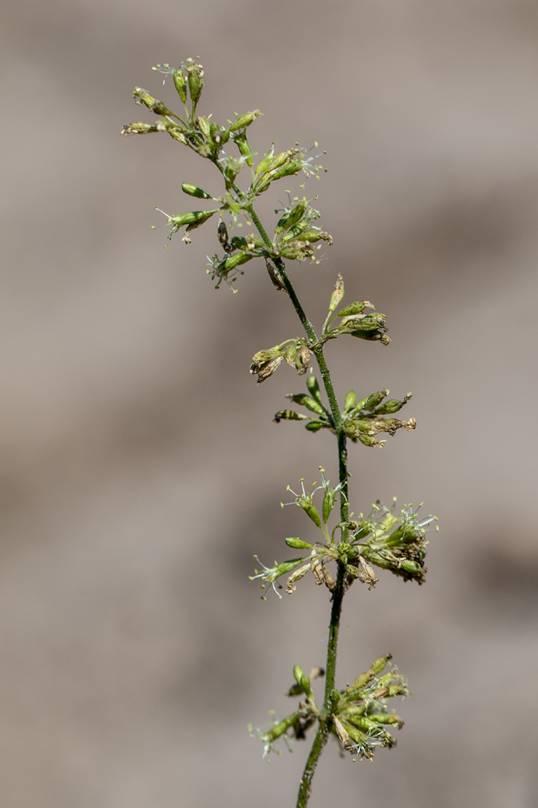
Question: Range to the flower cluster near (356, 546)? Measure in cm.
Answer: About 9.2 centimeters.

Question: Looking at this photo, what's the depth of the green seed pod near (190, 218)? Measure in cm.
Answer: About 9.4 centimeters.

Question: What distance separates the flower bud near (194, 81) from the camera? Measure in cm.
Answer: About 8.8 centimeters.

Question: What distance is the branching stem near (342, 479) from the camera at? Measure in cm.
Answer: About 8.9 centimeters.

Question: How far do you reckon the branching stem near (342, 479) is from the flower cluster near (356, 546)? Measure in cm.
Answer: About 0.9 centimeters.

